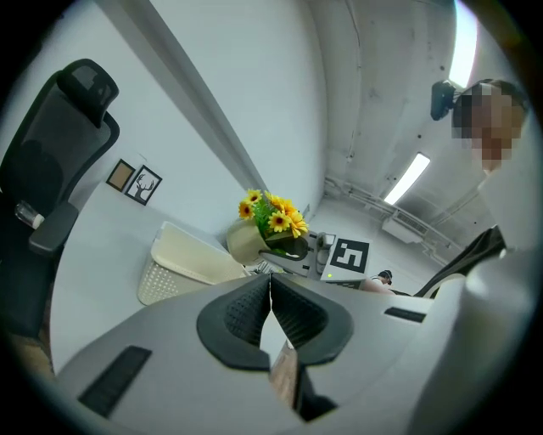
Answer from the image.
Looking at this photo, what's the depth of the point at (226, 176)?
Roughly 101.4 cm from the viewpoint.
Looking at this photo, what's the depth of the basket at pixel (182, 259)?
Roughly 42.8 cm from the viewpoint.
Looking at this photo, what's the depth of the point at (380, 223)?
Roughly 267.9 cm from the viewpoint.
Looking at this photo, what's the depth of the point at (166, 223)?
Roughly 33.9 cm from the viewpoint.
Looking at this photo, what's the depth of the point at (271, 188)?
Roughly 133.6 cm from the viewpoint.
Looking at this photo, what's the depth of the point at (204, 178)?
Roughly 87.0 cm from the viewpoint.
